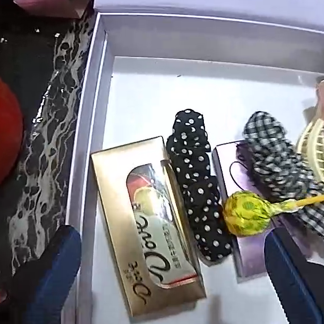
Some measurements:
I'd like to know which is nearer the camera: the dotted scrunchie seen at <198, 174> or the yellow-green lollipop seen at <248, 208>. The yellow-green lollipop
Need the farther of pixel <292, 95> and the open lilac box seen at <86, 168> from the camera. Pixel <292, 95>
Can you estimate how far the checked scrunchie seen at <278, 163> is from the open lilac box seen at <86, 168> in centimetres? 11.2 centimetres
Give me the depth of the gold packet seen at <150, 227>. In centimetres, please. 17.9 centimetres
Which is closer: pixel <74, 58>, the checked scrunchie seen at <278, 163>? The checked scrunchie seen at <278, 163>
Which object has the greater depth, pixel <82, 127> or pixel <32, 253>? Pixel <32, 253>
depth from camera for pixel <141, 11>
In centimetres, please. 18.9 centimetres
